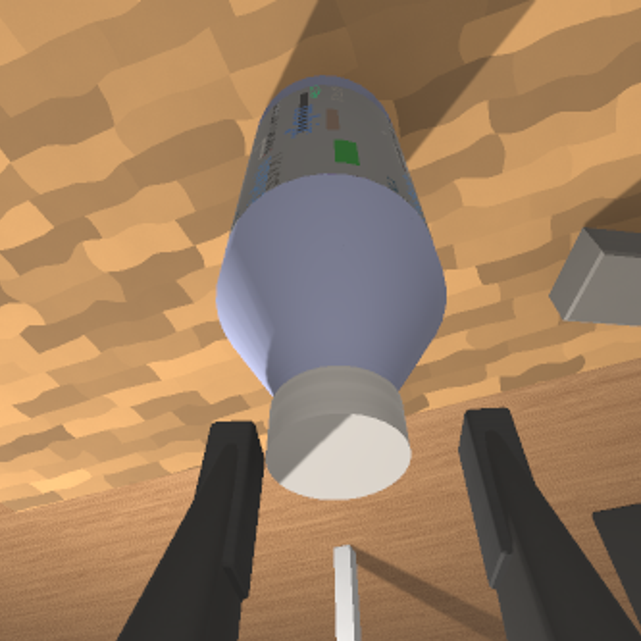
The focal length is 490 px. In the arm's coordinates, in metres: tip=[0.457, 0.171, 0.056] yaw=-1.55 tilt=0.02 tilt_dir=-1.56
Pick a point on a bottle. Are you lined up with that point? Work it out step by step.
Bottle: at (332, 287)
Where the gripper would land: (359, 432)
Offset right in the image ≈ -0.003 m
Offset up in the image ≈ 0.028 m
Image right, in the arm's axes = (cos(yaw), sin(yaw)) = (cos(-1.55), sin(-1.55)) = (0.021, -1.000)
Image up, in the arm's axes = (-sin(yaw), cos(yaw)) = (1.000, 0.021)
Move = offset right * image right + offset up * image up = -0.003 * (0.021, -1.000) + 0.028 * (1.000, 0.021) = (0.028, 0.004) m
New position = tip + move = (0.457, 0.171) + (0.028, 0.004) = (0.485, 0.175) m
Length of the move = sqrt(0.028^2 + 0.004^2) = 0.028 m
Lined up (within 0.02 m)? 0.028 >= 0.02, so no
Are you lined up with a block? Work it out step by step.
Block: at (624, 278)
Where the gripper would land: (359, 432)
Offset right in the image ≈ 0.141 m
Offset up in the image ≈ -0.053 m (measured in the arm's xy plane; from this camera angle, the point appears above the landing spot)
Image right, in the arm's axes = (cos(yaw), sin(yaw)) = (cos(-1.55), sin(-1.55)) = (0.021, -1.000)
Image up, in the arm's axes = (-sin(yaw), cos(yaw)) = (1.000, 0.021)
Move = offset right * image right + offset up * image up = 0.141 * (0.021, -1.000) + (-0.053) * (1.000, 0.021) = (-0.050, -0.142) m
New position = tip + move = (0.457, 0.171) + (-0.050, -0.142) = (0.407, 0.029) m
Length of the move = sqrt((-0.050)^2 + (-0.142)^2) = 0.151 m
Lined up (within 0.02 m)? 0.151 >= 0.02, so no
